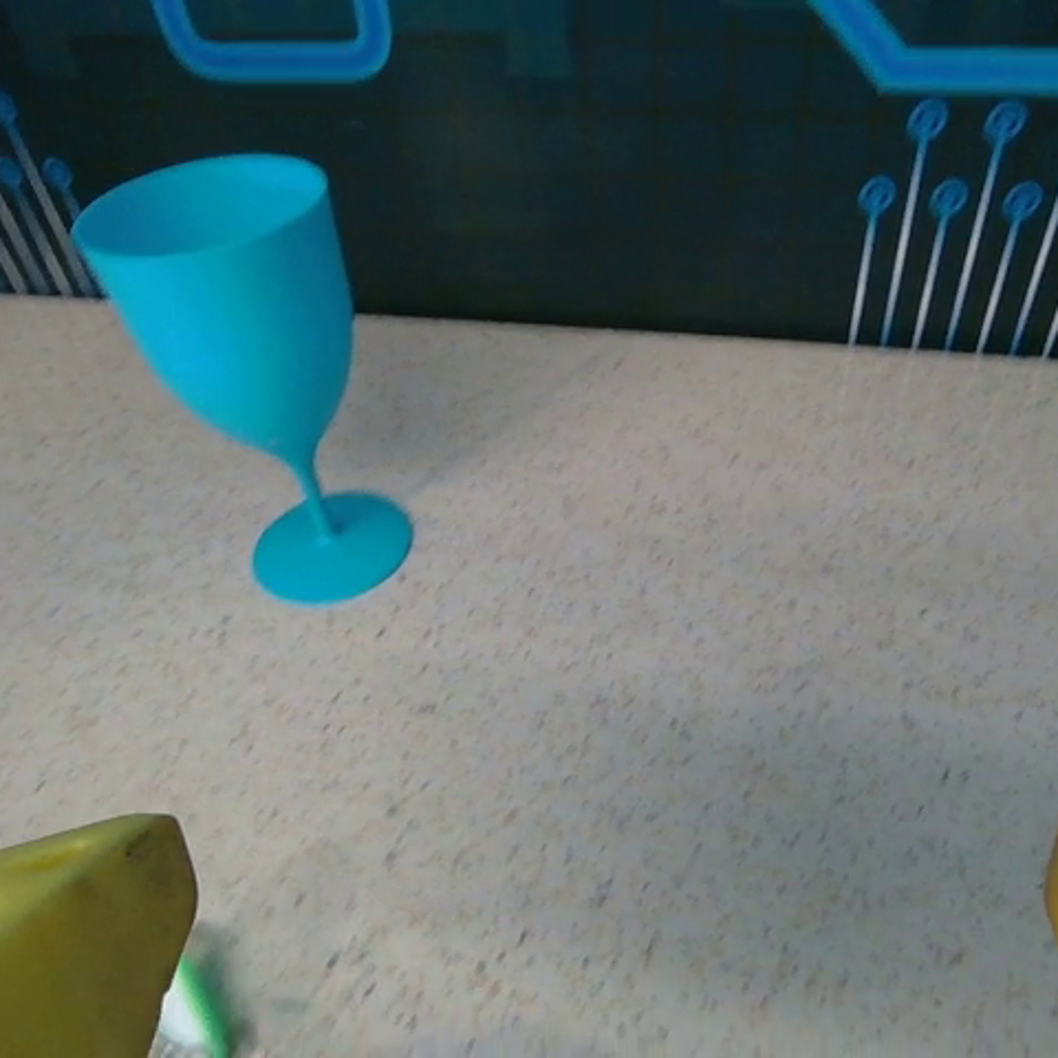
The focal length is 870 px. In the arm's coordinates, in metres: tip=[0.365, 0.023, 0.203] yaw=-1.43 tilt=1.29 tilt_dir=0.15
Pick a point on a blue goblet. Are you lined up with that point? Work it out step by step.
Blue goblet: pixel (250, 331)
Spot straight below the gripper: below the image
Offset right in the image ≈ -0.123 m
Offset up in the image ≈ 0.212 m
Image right, in the arm's axes = (cos(yaw), sin(yaw)) = (cos(-1.43), sin(-1.43)) = (0.140, -0.990)
Image up, in the arm's axes = (-sin(yaw), cos(yaw)) = (0.990, 0.140)
Move = offset right × image right + offset up × image up = -0.123 × (0.140, -0.990) + 0.212 × (0.990, 0.140) = (0.193, 0.151) m
Target = tip + move = (0.365, 0.023) + (0.193, 0.151) = (0.558, 0.174) m
Length of the move = √(0.193² + 0.151²) = 0.245 m
Lined up (within 0.02 m)? 0.245 ≥ 0.02, so no
